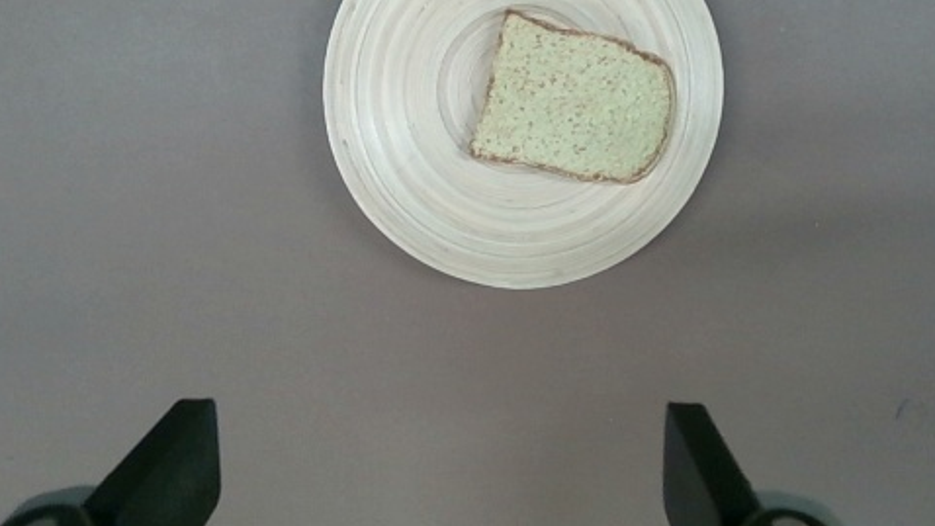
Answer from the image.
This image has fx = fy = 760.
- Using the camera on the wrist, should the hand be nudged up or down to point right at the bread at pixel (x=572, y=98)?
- Direction: up.
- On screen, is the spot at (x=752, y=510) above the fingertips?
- No.
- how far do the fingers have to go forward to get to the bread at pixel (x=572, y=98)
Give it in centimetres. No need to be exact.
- Estimated 43 cm.
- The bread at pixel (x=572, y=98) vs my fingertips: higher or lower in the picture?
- In the picture, the bread at pixel (x=572, y=98) appears higher than the fingertips.
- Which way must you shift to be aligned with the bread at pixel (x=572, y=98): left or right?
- For the bread at pixel (x=572, y=98), it's right.
